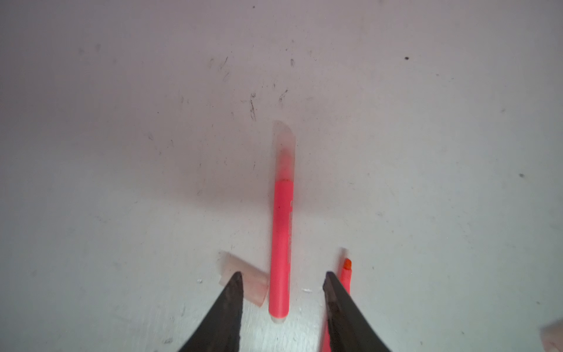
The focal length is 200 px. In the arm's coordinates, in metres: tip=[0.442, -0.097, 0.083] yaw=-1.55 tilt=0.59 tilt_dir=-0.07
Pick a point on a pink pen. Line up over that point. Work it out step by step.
Pink pen: pixel (281, 243)
Where the gripper would land: (277, 254)
Error right in the picture: about 0.003 m
Error up in the picture: about 0.007 m
Picture right, in the arm's axes = (cos(yaw), sin(yaw)) = (cos(-1.55), sin(-1.55)) = (0.021, -1.000)
Picture up, in the arm's axes = (-sin(yaw), cos(yaw)) = (1.000, 0.021)
Move = error right * picture right + error up * picture up = 0.003 * (0.021, -1.000) + 0.007 * (1.000, 0.021) = (0.007, -0.003) m
New position = tip + move = (0.442, -0.097) + (0.007, -0.003) = (0.449, -0.100) m
Length of the move = sqrt(0.007^2 + (-0.003)^2) = 0.008 m
Lined up already (within 0.02 m)? 0.008 < 0.02, so yes
